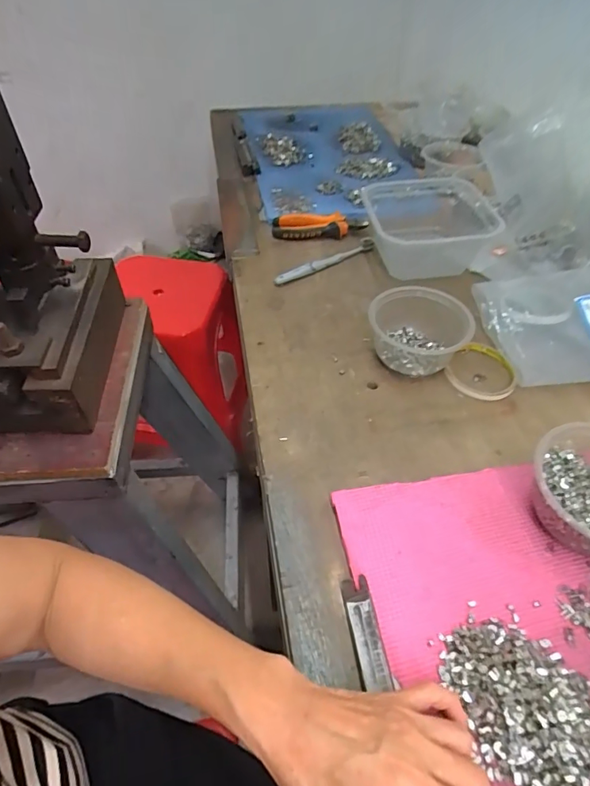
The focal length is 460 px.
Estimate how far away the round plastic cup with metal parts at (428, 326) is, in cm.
54.2
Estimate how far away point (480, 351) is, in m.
0.536
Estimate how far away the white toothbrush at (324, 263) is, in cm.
68.1
